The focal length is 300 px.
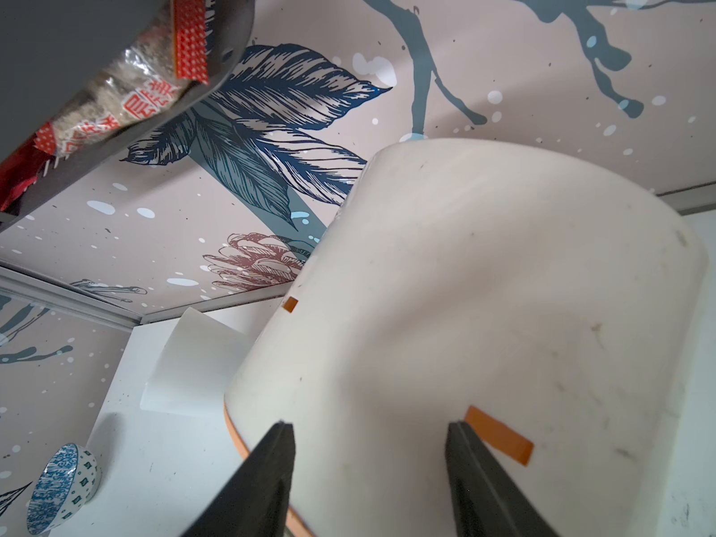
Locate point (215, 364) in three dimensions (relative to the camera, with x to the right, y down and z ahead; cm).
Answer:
(-17.1, 10.7, 36.9)

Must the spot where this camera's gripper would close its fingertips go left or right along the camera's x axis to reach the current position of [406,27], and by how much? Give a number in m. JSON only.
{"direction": "right", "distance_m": 0.037}

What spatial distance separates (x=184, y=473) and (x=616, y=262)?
590 mm

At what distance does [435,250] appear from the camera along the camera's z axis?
14.7 centimetres

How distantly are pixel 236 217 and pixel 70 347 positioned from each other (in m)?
0.551

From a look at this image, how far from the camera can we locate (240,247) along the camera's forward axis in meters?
0.519

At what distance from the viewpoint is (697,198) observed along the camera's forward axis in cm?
30.5

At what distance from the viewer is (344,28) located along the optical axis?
25.0 cm

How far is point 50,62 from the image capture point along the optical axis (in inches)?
3.89

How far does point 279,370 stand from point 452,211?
116 mm

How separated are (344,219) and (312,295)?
5.2 cm

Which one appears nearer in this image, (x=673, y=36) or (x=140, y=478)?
(x=673, y=36)

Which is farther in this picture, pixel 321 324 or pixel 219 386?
pixel 219 386

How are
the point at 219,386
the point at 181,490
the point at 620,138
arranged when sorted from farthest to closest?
the point at 181,490
the point at 219,386
the point at 620,138

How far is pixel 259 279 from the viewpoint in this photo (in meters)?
0.589

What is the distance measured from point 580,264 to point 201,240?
0.527 meters

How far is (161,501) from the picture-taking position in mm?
472

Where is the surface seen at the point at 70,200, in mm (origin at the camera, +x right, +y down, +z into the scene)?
(-418, -92, 452)

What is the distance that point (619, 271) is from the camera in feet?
0.395

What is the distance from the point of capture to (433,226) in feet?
0.504

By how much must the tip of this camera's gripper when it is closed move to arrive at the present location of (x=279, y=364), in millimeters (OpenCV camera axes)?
(-45, -3, 64)

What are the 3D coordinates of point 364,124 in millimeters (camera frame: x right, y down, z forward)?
(8, -144, 321)

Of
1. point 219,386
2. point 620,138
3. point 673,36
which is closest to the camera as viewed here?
point 673,36

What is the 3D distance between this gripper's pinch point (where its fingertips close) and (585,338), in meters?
0.089

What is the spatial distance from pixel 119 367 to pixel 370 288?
2.591 ft

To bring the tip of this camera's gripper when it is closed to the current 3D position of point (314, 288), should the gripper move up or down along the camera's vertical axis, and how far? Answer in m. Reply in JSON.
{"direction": "up", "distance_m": 0.039}

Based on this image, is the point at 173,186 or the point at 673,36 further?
the point at 173,186
